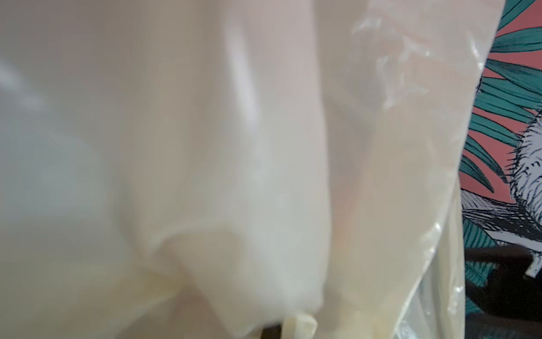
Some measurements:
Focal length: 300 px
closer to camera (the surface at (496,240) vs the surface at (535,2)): The surface at (535,2).
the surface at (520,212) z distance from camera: 23 inches.
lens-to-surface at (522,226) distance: 23 inches.
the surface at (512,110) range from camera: 22 inches.
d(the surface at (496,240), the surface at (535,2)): 17 inches.
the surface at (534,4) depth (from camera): 21 inches.
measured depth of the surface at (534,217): 22 inches.
